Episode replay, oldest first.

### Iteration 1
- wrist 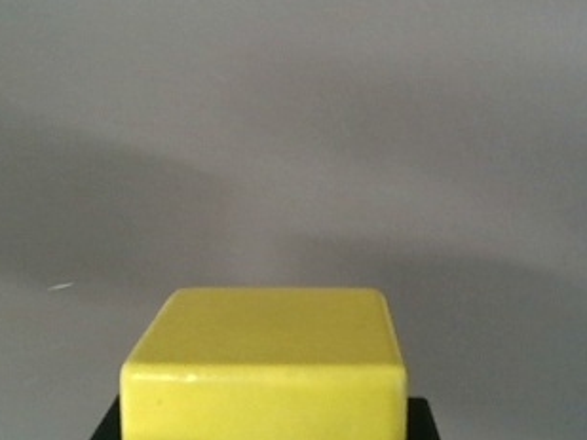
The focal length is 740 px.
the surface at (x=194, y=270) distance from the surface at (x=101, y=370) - 2.3 inches
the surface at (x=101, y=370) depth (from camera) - 11.5 inches
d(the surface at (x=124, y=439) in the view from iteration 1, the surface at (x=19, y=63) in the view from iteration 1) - 6.3 inches

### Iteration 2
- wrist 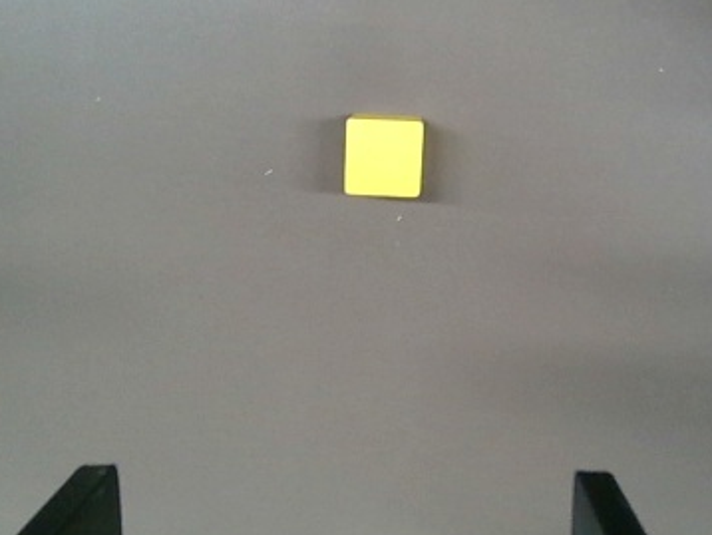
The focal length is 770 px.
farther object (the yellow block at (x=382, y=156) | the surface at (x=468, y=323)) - the surface at (x=468, y=323)

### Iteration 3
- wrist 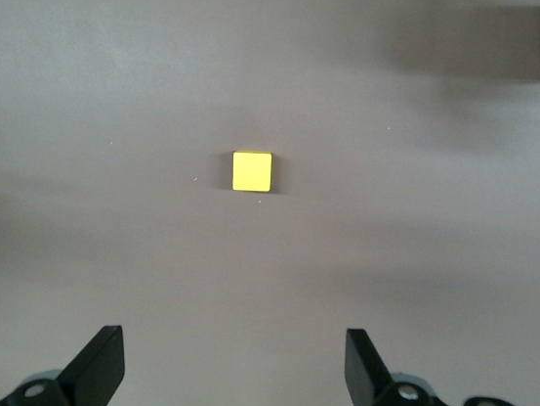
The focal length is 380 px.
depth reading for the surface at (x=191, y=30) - 20.2 inches
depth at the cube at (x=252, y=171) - 19.8 inches
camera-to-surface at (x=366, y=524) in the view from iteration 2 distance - 24.7 inches
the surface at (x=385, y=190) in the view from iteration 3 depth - 21.9 inches
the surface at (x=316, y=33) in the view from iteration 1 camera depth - 9.4 inches
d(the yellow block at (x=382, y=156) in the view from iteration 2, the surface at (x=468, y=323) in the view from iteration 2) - 6.0 inches
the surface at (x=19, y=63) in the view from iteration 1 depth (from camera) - 9.8 inches
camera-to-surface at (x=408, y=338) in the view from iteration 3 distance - 23.8 inches
